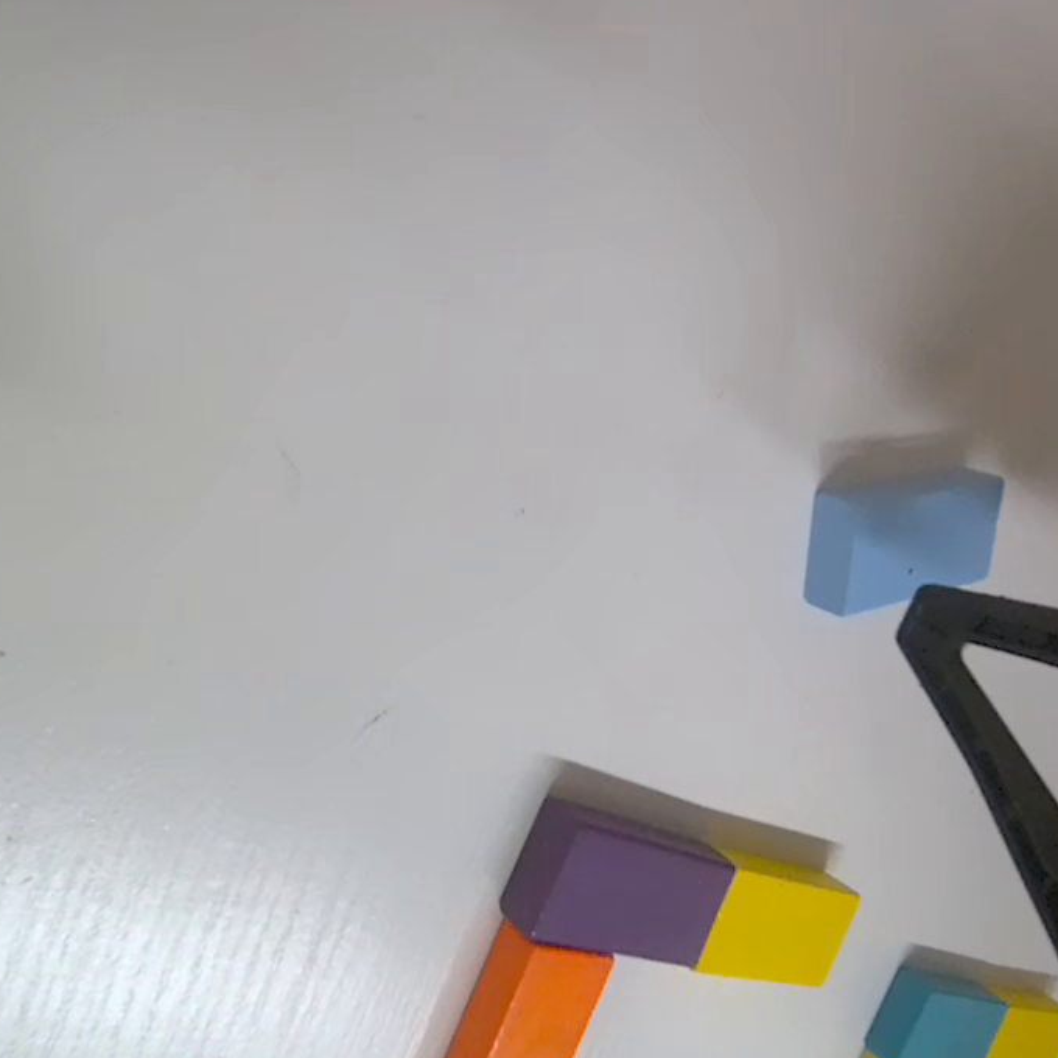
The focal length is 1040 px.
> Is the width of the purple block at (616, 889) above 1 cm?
Yes
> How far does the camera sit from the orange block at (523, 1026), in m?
It's 0.252 m away.
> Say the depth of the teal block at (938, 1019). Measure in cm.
36.4 cm or so.
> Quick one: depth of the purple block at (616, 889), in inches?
About 10.0 in from the camera.
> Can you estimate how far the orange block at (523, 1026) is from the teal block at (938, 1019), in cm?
Estimated: 18.5 cm.
